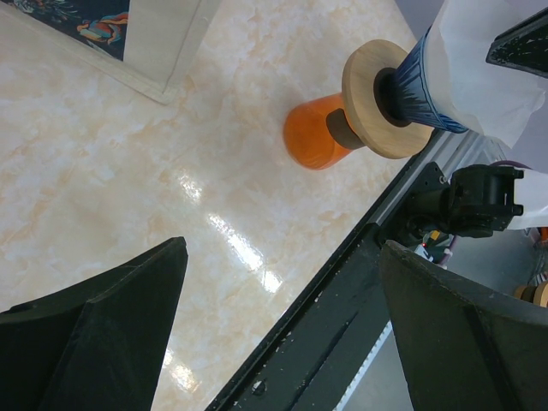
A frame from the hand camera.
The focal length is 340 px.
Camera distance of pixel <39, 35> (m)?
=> 0.303 metres
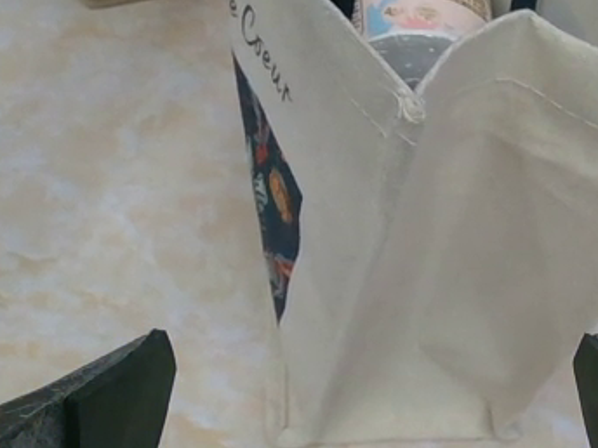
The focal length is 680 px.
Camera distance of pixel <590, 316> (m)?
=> 0.270 metres
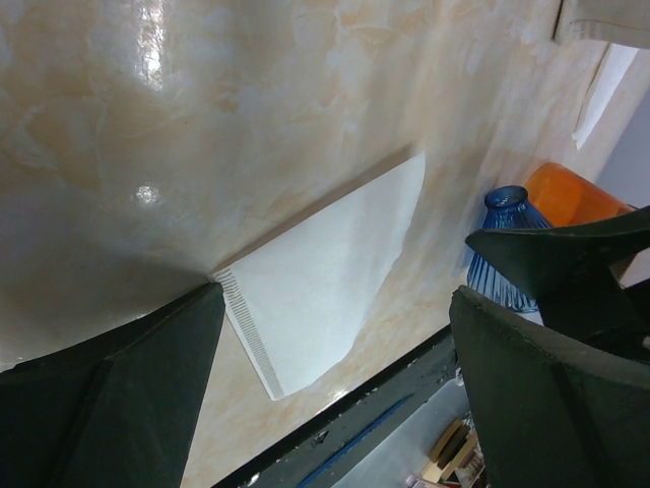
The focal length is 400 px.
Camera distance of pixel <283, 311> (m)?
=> 0.191 metres
